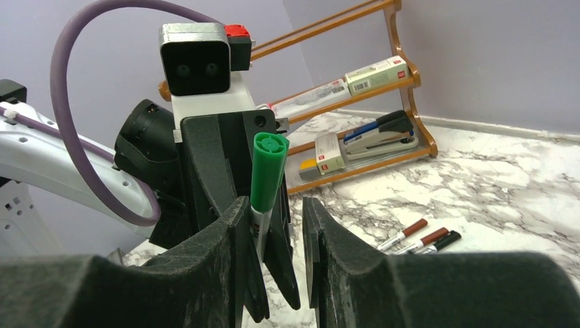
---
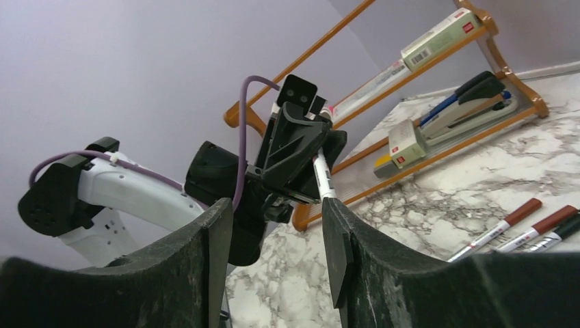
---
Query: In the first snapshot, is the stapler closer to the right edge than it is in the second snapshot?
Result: No.
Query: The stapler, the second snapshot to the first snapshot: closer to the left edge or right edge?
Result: Left edge.
